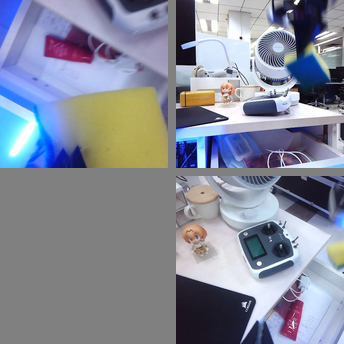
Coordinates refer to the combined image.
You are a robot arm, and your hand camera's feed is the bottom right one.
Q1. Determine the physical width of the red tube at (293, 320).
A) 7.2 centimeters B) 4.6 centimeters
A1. B

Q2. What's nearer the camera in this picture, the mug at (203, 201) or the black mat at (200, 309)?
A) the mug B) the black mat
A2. B

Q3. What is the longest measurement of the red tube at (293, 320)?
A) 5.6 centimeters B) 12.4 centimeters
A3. B

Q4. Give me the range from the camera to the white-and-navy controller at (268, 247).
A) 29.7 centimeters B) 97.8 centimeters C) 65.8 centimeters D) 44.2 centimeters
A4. D

